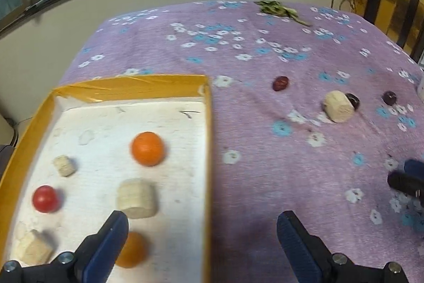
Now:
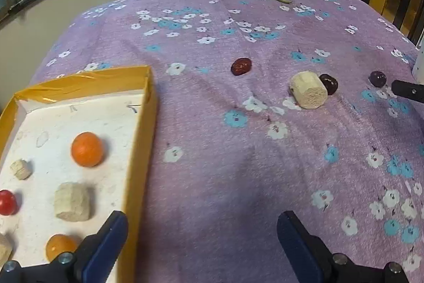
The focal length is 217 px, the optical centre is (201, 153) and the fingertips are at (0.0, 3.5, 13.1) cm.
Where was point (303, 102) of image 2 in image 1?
[335, 117]
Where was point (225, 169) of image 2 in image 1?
[278, 171]
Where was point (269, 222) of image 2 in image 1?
[318, 214]
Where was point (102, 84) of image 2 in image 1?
[155, 88]
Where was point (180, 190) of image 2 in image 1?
[241, 187]
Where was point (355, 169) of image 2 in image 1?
[376, 172]
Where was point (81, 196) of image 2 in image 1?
[149, 192]
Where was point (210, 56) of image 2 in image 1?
[250, 72]
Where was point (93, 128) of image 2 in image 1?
[150, 129]
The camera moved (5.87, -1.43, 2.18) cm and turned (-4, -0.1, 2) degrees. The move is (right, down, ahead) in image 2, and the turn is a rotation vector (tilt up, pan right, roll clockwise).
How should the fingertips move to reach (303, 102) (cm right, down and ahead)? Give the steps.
In image 1: (335, 117)
Lens distortion: too large to triangulate
Estimated depth ≈ 20.9 cm
Right of the camera ≈ 10.9 cm
Down from the camera ≈ -5.4 cm
Offset = (right, down, depth) - fingertips = (10.9, -5.4, 20.9) - (0.0, 3.5, 13.1) = (10.9, -8.9, 7.8) cm
If I closed now, would that point be between the fingertips? no
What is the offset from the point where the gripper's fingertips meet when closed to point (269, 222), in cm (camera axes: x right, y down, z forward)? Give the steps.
In image 1: (318, 214)
Lens distortion: too large to triangulate
Estimated depth ≈ 16.1 cm
Right of the camera ≈ 5.4 cm
Down from the camera ≈ 5.5 cm
Offset = (right, down, depth) - fingertips = (5.4, 5.5, 16.1) - (0.0, 3.5, 13.1) = (5.4, 2.0, 3.0) cm
If I closed now, would that point be between the fingertips? no
